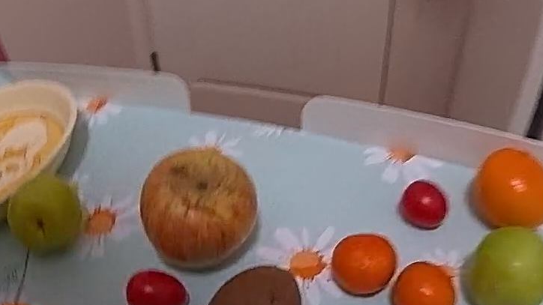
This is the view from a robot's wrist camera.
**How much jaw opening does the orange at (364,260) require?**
A gripper closing on the orange at (364,260) needs an opening of about 3.7 centimeters.

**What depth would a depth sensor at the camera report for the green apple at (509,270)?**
Along the camera's viewing axis, the green apple at (509,270) is 23.3 centimeters out.

